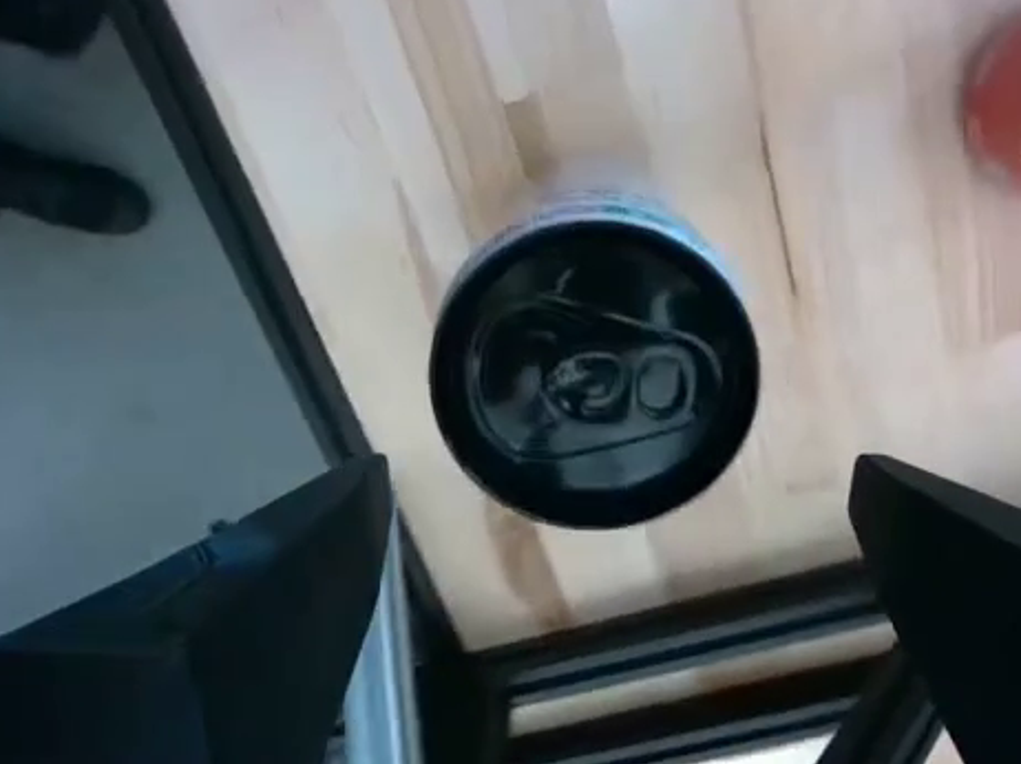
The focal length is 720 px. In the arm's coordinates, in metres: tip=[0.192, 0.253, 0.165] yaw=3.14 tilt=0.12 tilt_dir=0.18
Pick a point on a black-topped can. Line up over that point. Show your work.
Black-topped can: pixel (593, 369)
Spot straight below the gripper: (644, 453)
Error right in the image ≈ -0.009 m
Error up in the image ≈ 0.014 m
Image right, in the arm's axes = (cos(yaw), sin(yaw)) = (cos(3.14), sin(3.14)) = (-1.000, 0.002)
Image up, in the arm's axes = (-sin(yaw), cos(yaw)) = (-0.002, -1.000)
Move = error right · image right + error up · image up = -0.009 · (-1.000, 0.002) + 0.014 · (-0.002, -1.000) = (0.009, -0.014) m
Goal = tip + move = (0.192, 0.253) + (0.009, -0.014) = (0.201, 0.239) m
Length of the move = √(0.009² + (-0.014)²) = 0.017 m
Lined up before moving (within 0.02 m)? 0.017 < 0.02, so yes
